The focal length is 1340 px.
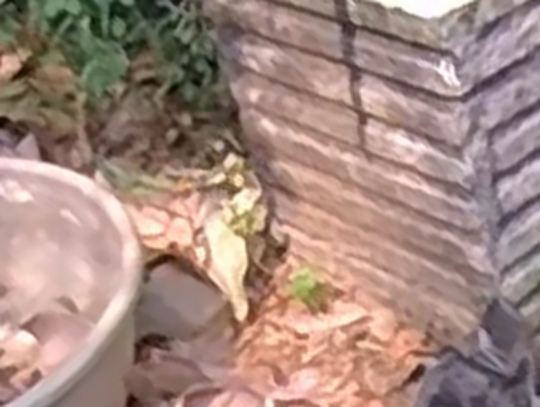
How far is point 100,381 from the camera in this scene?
1.009 metres

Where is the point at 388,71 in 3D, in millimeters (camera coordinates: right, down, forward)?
(89, -100, 1008)

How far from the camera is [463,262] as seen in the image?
1070 millimetres

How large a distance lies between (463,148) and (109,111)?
640 millimetres

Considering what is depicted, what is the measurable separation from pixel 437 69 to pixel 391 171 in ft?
0.520

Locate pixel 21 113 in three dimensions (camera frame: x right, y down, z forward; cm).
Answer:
(-28.3, -10.4, 157.8)

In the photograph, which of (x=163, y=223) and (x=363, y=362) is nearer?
(x=363, y=362)

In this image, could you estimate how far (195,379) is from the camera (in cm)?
113.2

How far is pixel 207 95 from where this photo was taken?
4.818 feet

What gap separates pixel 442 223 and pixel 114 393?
28.8 centimetres

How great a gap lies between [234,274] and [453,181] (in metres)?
0.316

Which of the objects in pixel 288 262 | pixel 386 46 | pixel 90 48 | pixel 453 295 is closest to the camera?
pixel 386 46

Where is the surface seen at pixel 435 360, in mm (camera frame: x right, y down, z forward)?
(134, 128, 1084)

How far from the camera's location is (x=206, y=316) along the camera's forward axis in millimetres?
1208

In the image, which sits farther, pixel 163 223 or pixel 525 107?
pixel 163 223

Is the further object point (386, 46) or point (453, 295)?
point (453, 295)

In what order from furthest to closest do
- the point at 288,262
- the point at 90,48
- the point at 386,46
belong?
the point at 90,48 > the point at 288,262 > the point at 386,46

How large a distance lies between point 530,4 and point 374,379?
13.71 inches

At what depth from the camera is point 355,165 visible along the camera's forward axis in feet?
3.725

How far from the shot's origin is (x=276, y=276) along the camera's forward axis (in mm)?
1282

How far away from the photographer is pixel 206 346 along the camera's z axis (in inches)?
46.16

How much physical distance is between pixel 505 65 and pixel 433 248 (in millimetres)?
187

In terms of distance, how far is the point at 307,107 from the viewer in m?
1.147
